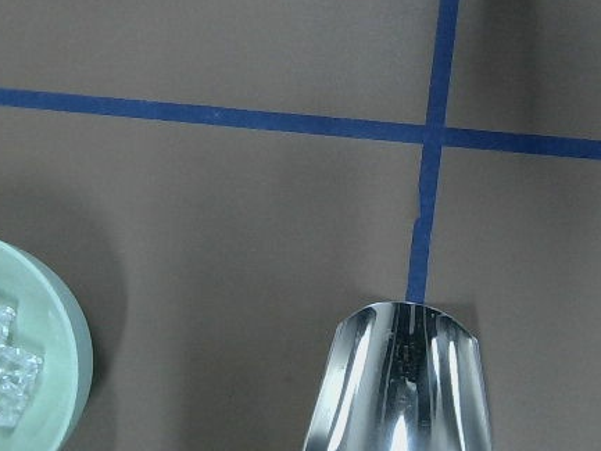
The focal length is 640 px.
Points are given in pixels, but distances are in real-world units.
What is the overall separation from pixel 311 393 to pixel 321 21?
20.2 centimetres

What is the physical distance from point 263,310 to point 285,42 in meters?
0.147

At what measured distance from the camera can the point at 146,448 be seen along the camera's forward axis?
1.174ft

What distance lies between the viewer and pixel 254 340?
13.80 inches

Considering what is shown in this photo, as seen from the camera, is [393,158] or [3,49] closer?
[393,158]

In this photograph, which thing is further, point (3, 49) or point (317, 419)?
point (3, 49)

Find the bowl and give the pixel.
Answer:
(49, 321)

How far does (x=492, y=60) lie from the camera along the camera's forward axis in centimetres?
33.7

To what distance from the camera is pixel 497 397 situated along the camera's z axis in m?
0.329

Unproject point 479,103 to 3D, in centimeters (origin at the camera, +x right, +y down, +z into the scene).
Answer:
(9.5, -6.5, 33.7)

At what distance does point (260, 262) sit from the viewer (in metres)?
0.352

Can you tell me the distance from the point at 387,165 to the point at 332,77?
5.7 centimetres

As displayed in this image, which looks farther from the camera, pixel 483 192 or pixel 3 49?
pixel 3 49

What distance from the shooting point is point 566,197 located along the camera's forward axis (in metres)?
0.328

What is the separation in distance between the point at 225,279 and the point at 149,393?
0.252ft

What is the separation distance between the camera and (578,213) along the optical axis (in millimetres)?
326

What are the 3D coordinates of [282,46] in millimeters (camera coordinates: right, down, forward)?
(-10, -98, 355)

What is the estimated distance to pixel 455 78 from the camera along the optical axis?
0.340 meters
